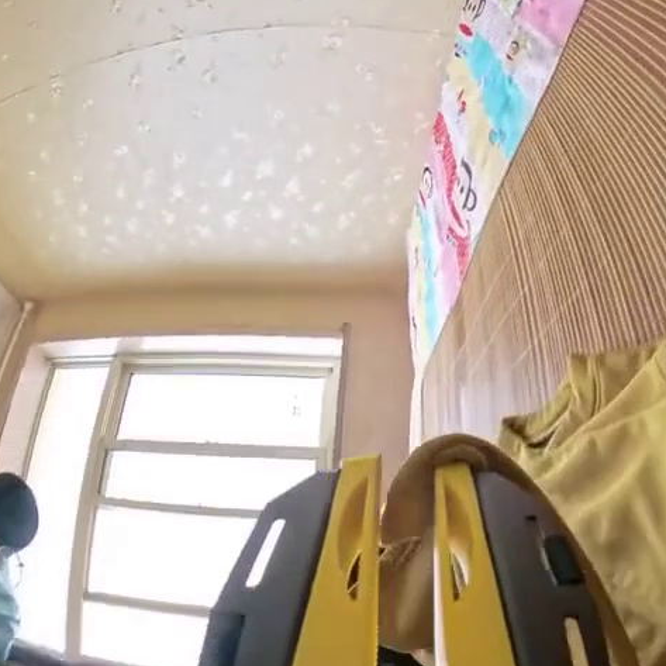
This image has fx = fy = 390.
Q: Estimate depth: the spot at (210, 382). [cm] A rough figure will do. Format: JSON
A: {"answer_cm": 230}
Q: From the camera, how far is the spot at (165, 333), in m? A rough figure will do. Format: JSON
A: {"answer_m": 2.17}
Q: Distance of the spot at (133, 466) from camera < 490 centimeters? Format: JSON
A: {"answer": true}
